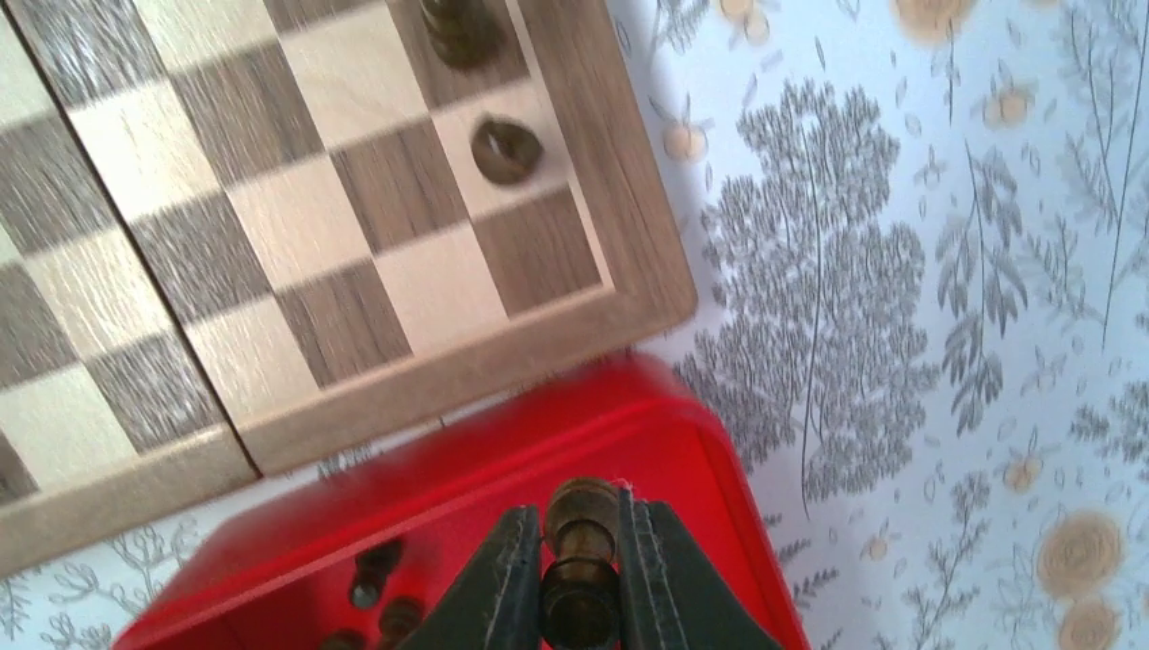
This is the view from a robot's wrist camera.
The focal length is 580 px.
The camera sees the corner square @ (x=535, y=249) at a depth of 6.7 inches.
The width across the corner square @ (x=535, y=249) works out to 1.2 inches.
